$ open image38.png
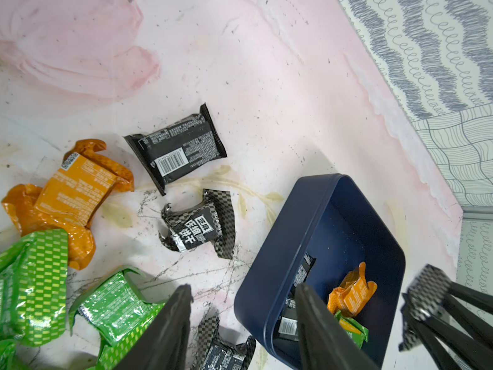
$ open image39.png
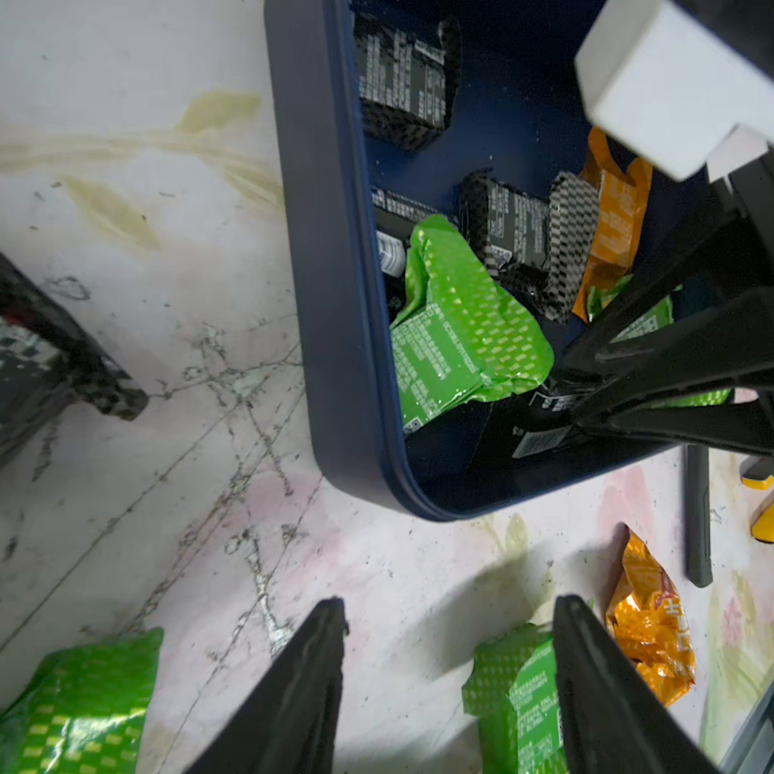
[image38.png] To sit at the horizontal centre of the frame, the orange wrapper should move right.
